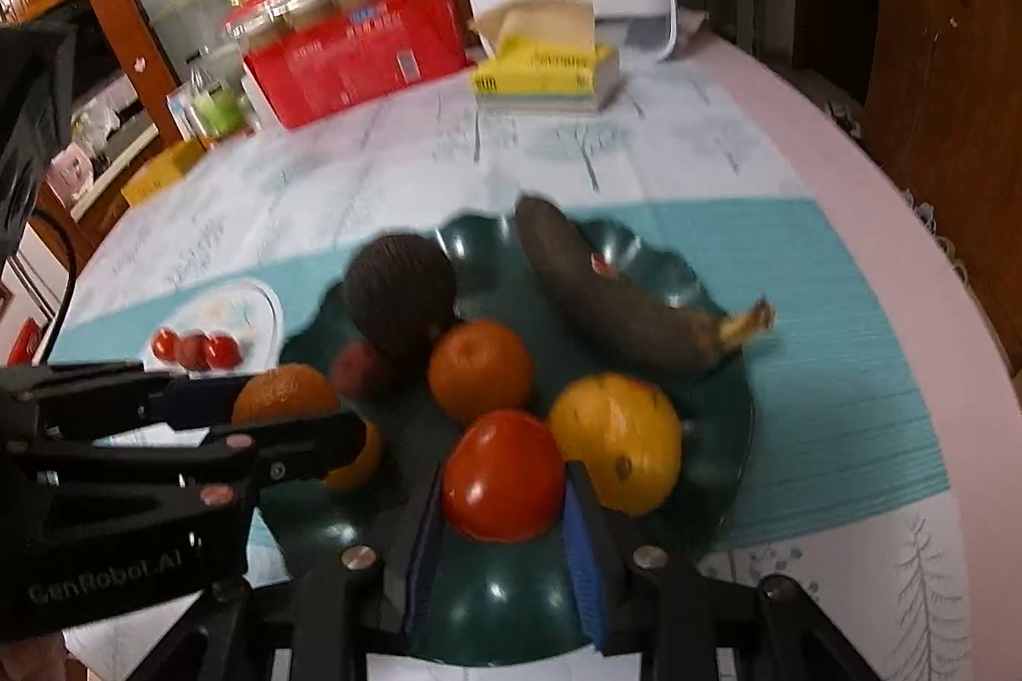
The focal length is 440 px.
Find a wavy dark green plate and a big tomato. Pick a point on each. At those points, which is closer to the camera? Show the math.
Wavy dark green plate: pixel (501, 603), depth ≈ 15.0 cm
Big tomato: pixel (505, 468), depth ≈ 10.4 cm
Comparison: 10.4 < 15.0
Closer: big tomato
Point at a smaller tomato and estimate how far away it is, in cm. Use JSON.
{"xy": [163, 344], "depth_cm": 28.0}
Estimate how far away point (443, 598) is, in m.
0.156
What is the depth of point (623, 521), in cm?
9.3
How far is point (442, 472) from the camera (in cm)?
11.5
